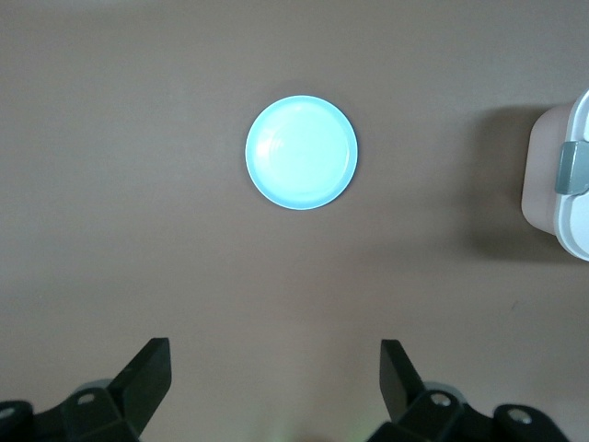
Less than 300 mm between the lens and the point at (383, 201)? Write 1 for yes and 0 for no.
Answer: 0
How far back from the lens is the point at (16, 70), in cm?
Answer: approximately 61.2 cm
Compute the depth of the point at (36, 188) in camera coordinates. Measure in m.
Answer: approximately 0.645 m
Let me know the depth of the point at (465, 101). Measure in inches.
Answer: approximately 22.6 in
